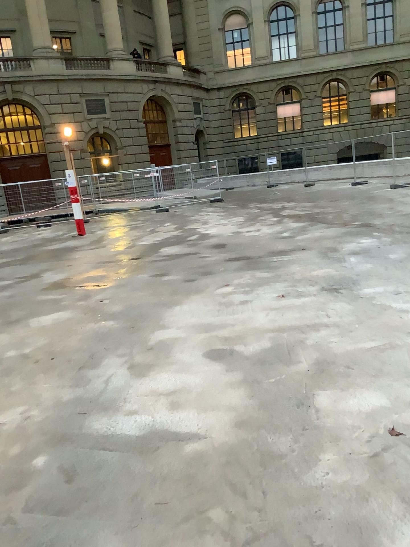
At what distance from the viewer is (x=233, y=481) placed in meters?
2.20

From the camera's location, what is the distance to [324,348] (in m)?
3.43

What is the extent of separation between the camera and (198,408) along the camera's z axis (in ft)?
9.37

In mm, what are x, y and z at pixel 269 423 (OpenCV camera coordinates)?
(374, 894, 2604)

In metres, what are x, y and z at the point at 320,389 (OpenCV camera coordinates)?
(0.74, 0.77, 2.87)

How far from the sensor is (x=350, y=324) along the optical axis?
3816 millimetres

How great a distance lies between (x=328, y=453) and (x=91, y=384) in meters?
1.80

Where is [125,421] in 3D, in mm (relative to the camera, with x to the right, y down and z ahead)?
(-487, 956, 2824)

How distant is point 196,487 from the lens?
7.17ft

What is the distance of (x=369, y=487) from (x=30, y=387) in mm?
2505

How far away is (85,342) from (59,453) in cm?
166

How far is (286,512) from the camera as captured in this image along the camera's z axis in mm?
1963

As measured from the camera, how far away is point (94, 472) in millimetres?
2389

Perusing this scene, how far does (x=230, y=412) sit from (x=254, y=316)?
1.66 meters

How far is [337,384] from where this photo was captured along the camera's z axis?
289cm

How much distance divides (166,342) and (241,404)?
1.27 metres

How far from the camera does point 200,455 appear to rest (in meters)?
2.42
